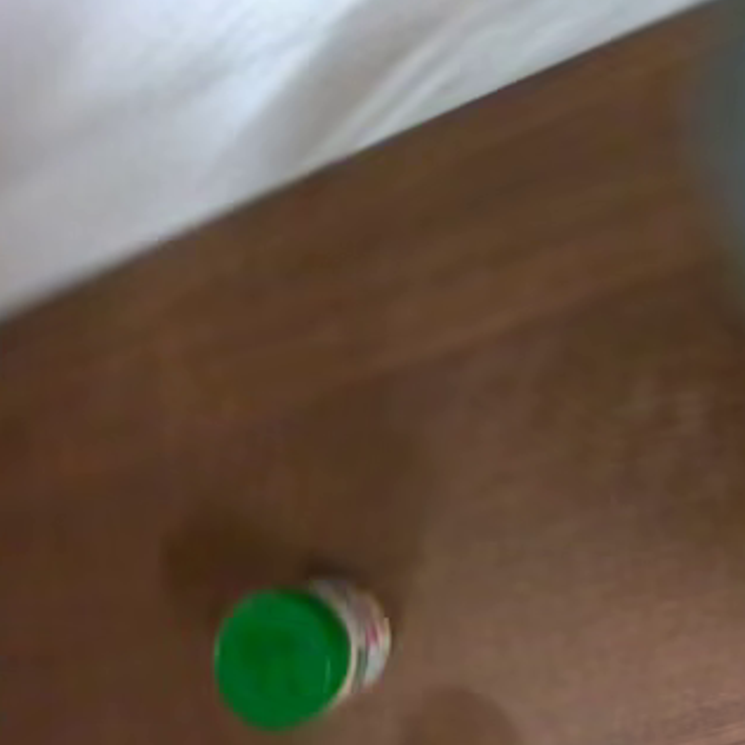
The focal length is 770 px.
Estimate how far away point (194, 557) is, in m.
0.50
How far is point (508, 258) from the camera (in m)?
0.47
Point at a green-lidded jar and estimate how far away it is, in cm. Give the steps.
Pixel: (305, 635)
Edge pixels: (214, 671), (390, 637)
Apparent span = √((390 − 214)² + (671 − 637)²) = 179 px
True span ≈ 9.6 cm
Distance = focal length × true span / apparent span = 770 × 9.6 / 179 = 41.3 cm
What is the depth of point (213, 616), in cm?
48.7
